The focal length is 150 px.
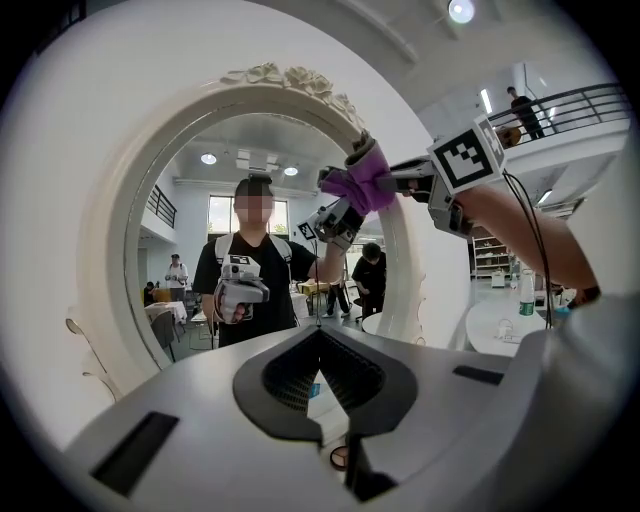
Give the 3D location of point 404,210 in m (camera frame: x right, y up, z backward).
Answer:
(0.190, 0.095, -0.302)

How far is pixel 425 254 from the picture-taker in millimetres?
342

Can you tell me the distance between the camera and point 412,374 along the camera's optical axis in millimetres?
46

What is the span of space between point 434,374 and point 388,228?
32.8 centimetres

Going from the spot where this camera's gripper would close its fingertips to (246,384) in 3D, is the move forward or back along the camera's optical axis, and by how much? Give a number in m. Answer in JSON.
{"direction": "back", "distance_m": 0.065}

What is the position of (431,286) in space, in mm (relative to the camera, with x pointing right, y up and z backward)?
(317, -93, -362)

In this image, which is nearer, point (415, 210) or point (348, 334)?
point (348, 334)

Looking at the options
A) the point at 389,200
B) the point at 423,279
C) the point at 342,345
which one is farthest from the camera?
the point at 423,279

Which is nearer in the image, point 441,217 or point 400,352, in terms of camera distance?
point 400,352

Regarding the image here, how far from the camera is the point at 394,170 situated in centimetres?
23.8

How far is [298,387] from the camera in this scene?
7.6 centimetres

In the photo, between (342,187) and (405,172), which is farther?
(342,187)

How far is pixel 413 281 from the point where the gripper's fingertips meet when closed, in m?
0.270

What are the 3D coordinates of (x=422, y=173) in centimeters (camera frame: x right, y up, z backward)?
(13.9, 10.7, -16.5)

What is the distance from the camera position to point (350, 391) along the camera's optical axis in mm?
71

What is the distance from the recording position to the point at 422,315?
0.326 m

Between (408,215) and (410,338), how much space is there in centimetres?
28.2

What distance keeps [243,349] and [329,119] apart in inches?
15.20

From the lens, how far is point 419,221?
340 millimetres

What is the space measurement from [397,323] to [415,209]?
0.276 metres

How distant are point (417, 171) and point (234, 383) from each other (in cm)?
26.9

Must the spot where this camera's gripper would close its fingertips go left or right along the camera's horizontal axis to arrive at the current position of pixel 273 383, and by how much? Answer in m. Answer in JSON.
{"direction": "left", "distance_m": 0.030}

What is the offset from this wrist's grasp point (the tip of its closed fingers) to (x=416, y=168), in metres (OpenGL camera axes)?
(0.133, 0.176, -0.069)

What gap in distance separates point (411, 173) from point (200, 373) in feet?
0.920

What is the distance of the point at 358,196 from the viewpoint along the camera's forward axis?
279mm

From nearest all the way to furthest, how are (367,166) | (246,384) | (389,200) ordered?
(246,384)
(367,166)
(389,200)

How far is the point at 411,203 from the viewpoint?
0.328 meters
